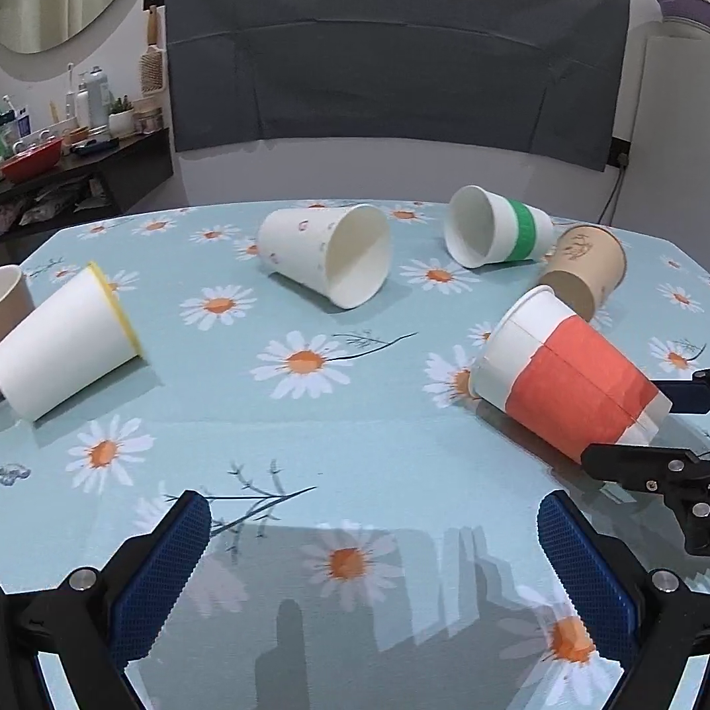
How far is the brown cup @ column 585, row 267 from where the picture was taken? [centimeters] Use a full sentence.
The brown cup @ column 585, row 267 lies at roughly 26.3 cm from the camera.

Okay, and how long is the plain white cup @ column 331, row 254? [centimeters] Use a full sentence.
Measured along its longest side, the plain white cup @ column 331, row 254 is about 10.2 cm.

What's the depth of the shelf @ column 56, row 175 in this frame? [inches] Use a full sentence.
In camera coordinates, the shelf @ column 56, row 175 has a depth of 22.5 in.

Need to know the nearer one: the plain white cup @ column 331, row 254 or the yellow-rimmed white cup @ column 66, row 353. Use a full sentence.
In the depth comparison of the plain white cup @ column 331, row 254 and the yellow-rimmed white cup @ column 66, row 353, the closer one is the yellow-rimmed white cup.

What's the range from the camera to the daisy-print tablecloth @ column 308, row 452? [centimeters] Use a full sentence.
The camera sees the daisy-print tablecloth @ column 308, row 452 at a depth of 19.7 cm.

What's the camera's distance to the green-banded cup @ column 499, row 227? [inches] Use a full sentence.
The estimated depth of the green-banded cup @ column 499, row 227 from the camera is 12.3 in.

